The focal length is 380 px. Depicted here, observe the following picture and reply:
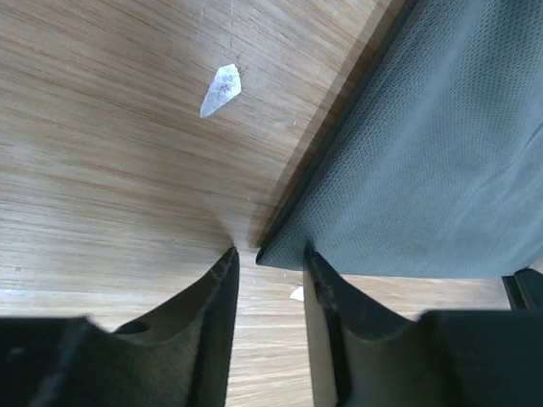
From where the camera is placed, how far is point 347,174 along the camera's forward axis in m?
0.136

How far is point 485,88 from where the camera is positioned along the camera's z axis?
0.137 meters

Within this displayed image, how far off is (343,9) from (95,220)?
0.096 m

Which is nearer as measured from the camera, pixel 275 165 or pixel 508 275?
pixel 275 165

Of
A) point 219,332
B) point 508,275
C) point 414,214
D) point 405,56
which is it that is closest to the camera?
point 219,332

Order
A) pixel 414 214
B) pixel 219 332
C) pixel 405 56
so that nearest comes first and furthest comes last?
pixel 219 332, pixel 405 56, pixel 414 214

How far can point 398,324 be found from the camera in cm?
7.6

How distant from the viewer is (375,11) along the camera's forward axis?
0.363 feet

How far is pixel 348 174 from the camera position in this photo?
0.136 meters

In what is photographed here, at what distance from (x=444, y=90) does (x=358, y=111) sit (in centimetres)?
3.4

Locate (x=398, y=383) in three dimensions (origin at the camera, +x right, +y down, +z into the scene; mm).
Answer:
(15, 21, 43)

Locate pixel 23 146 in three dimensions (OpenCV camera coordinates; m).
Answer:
(-0.061, -0.014, 0.094)

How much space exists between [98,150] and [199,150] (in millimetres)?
28

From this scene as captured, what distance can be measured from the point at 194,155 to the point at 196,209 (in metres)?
0.021

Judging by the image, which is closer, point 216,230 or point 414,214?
point 216,230

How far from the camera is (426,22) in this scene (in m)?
0.111

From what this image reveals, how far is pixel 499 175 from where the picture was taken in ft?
0.572

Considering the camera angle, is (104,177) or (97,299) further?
(97,299)

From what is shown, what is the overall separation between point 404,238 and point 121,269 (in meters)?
0.127

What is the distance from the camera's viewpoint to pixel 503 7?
118 millimetres

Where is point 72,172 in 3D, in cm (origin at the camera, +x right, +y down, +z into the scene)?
(-5.4, -0.8, 10.3)

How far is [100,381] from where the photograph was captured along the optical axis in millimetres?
36
